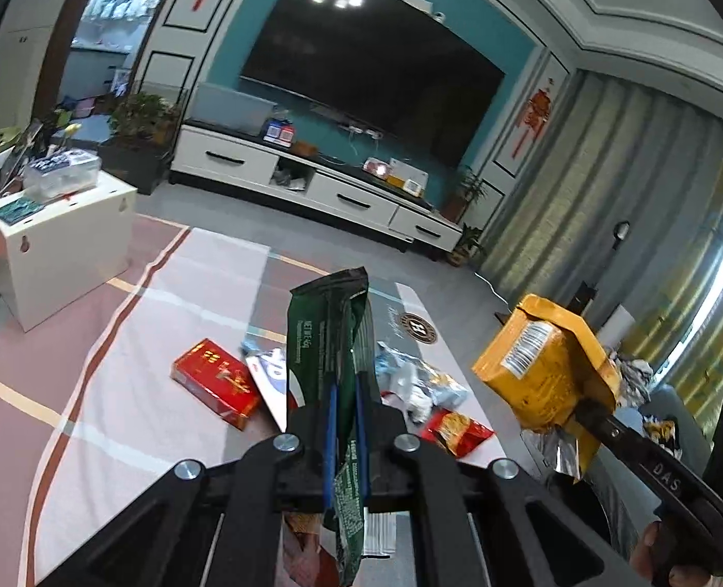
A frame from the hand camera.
(1) Determine whether the spot at pixel (166, 82) is positioned at a distance of less than 300 cm from the camera. True or false?
Solution: True
(2) Quick one: depth of the spot at pixel (250, 458), in centimetres? Reply in plain English.
Solution: Around 6.7 cm.
(3) So how far away from us is the spot at pixel (183, 55) in this picture, in centimetres? Reply in plain English.
Solution: It's 132.0 cm away.
(4) Can you tell me which is farther away, the spot at pixel (374, 279) or the spot at pixel (565, 153)? Reply in plain English.
Solution: Looks like the spot at pixel (565, 153).
(5) Which one is less deep in the scene, the spot at pixel (598, 364) or the spot at pixel (234, 551)? Reply in plain English.
Solution: It looks like the spot at pixel (234, 551) is nearer.
(6) Calculate the distance from the spot at pixel (565, 153) to the spot at pixel (250, 458). Use centimetres. Reply in plain English.
Solution: They're about 301.8 cm apart.
